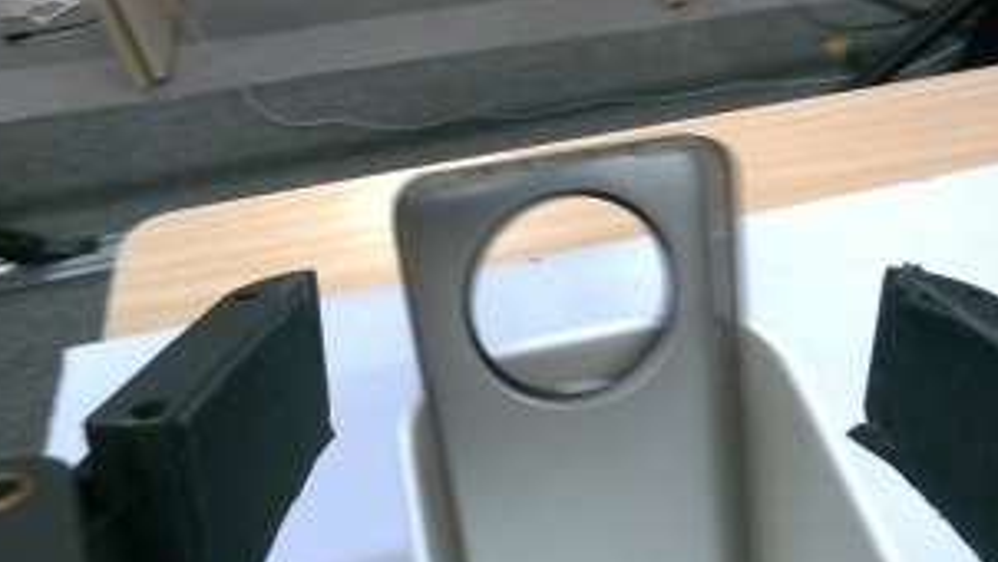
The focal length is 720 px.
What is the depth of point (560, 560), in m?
0.186
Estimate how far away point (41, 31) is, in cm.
167.7
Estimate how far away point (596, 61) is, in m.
1.560
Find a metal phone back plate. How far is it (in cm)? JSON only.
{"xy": [593, 477], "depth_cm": 18.3}
